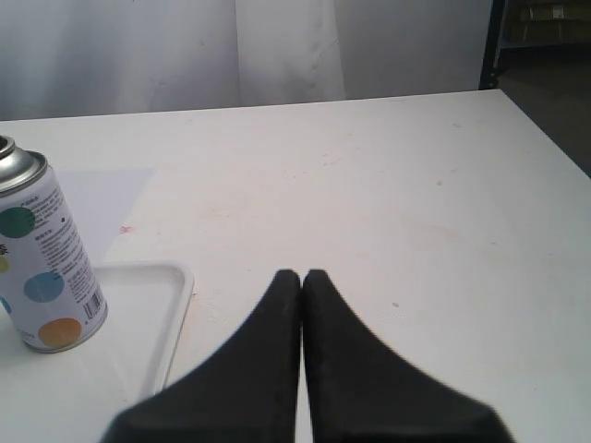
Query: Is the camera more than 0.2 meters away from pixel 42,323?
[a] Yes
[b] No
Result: [a] Yes
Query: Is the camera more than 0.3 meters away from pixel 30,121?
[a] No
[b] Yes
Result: [b] Yes
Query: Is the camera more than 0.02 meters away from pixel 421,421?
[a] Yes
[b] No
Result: [a] Yes
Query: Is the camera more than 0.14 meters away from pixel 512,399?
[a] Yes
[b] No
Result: [a] Yes
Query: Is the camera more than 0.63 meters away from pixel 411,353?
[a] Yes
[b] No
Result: [b] No
